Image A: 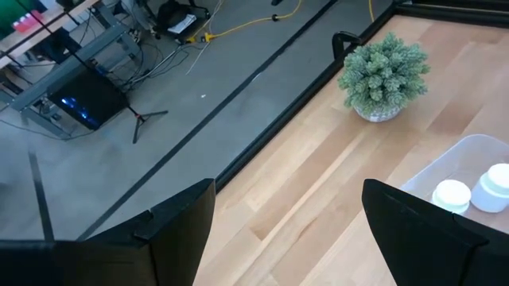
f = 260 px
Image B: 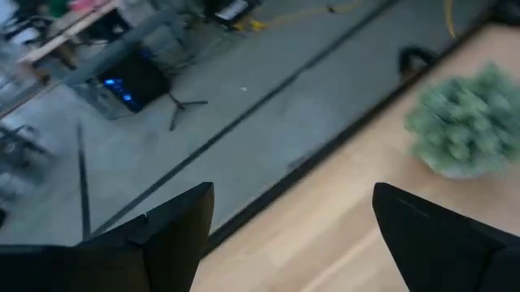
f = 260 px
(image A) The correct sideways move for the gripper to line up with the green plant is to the right.
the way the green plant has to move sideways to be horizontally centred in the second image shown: left.
